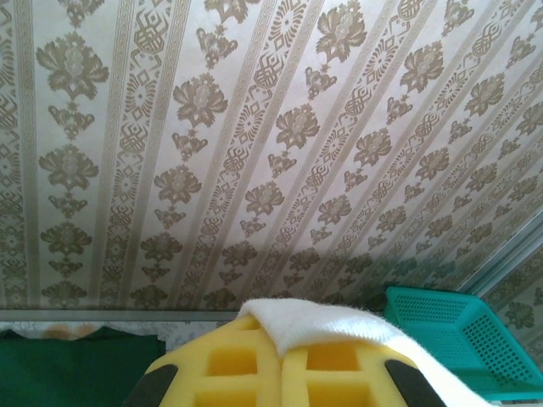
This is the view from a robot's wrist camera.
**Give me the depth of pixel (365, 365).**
Approx. 6 centimetres

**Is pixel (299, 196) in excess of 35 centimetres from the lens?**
Yes

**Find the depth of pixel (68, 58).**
Approx. 35 centimetres

